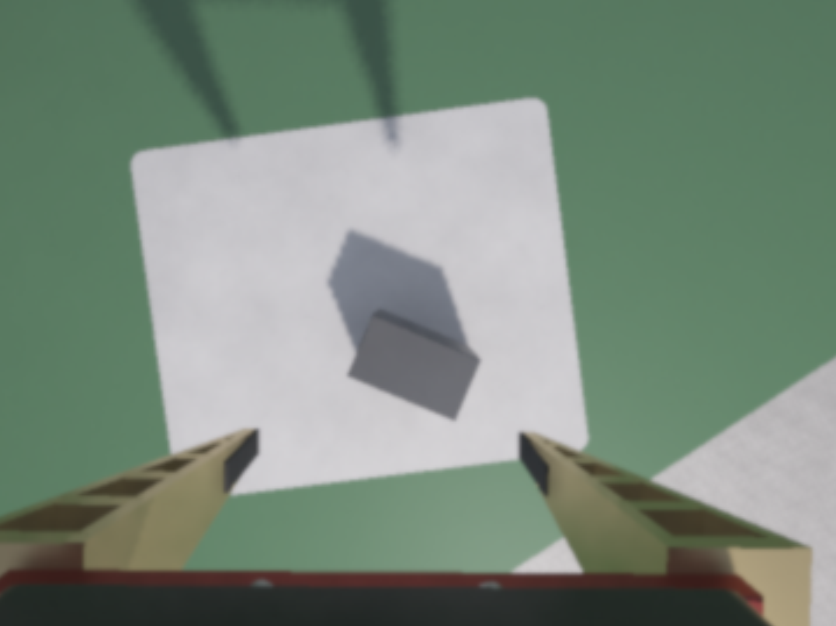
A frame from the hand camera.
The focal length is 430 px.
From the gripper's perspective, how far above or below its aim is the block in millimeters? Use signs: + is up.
10

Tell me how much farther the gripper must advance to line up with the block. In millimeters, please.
90

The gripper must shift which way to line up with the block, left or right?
right

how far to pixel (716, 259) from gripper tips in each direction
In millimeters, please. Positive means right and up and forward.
(217, 71, 139)

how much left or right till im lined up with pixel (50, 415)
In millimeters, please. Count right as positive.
-238

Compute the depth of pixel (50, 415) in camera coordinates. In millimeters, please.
300

